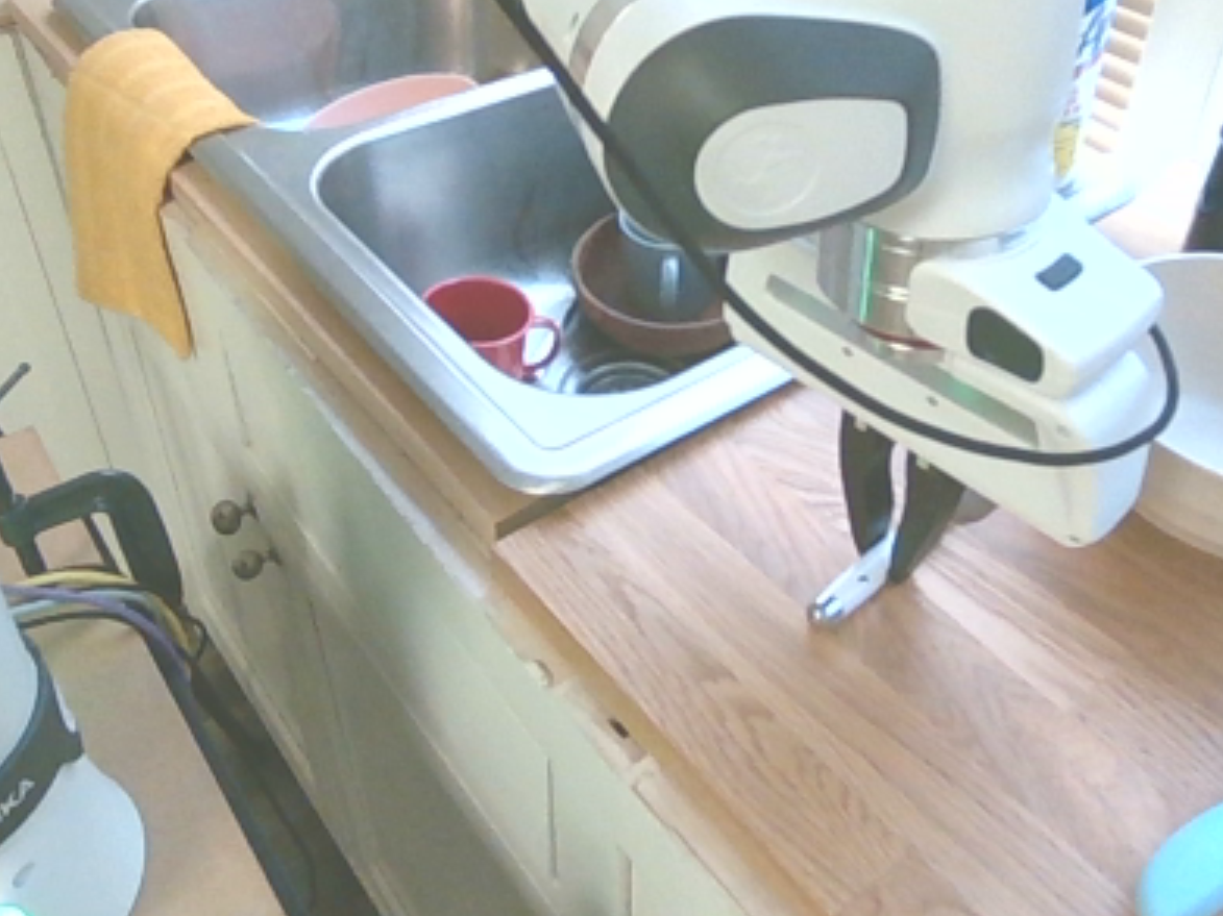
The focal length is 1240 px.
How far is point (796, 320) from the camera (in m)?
0.546
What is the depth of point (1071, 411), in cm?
43.4
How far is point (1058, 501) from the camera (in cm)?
46.7
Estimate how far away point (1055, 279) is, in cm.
43.9
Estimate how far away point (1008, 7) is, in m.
0.383
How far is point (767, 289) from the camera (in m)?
0.553
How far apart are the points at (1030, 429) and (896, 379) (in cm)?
6.2
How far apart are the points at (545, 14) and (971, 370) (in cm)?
20.4
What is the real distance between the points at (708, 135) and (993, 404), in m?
0.182
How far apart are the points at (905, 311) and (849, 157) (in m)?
0.092
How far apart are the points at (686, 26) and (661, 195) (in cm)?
5.2
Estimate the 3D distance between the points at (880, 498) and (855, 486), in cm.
1.3
